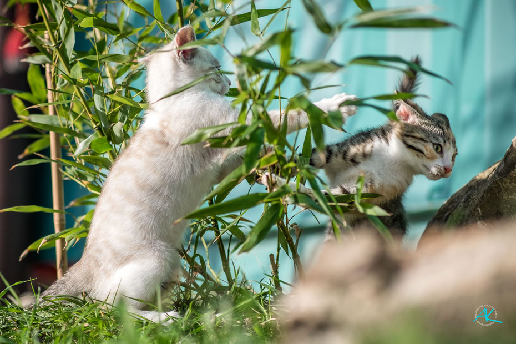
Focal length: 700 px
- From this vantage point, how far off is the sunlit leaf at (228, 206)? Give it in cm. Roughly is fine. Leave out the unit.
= 70
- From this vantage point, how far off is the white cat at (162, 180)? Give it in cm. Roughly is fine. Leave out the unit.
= 89
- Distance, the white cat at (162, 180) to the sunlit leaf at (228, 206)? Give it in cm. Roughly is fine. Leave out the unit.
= 21
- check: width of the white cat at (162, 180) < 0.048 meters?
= No
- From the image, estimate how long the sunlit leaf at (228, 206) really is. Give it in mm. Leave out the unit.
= 87
